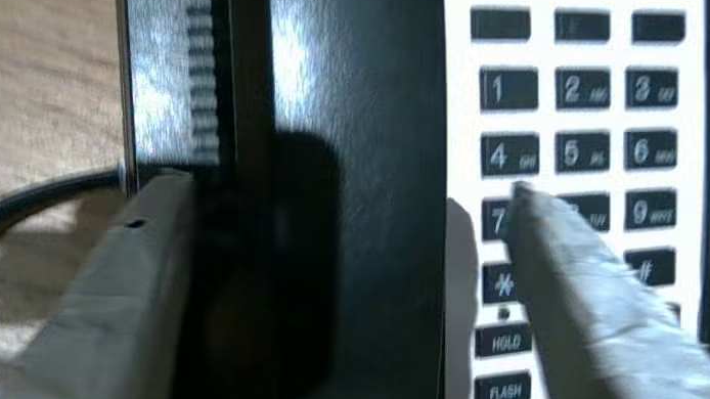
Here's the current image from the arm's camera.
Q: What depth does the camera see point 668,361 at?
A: 7.0 centimetres
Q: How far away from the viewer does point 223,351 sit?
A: 9.4 centimetres
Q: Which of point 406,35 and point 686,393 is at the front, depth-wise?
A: point 686,393
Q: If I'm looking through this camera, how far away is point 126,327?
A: 6.9 centimetres
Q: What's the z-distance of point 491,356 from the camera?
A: 16.6 centimetres
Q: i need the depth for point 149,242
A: 8.4 centimetres
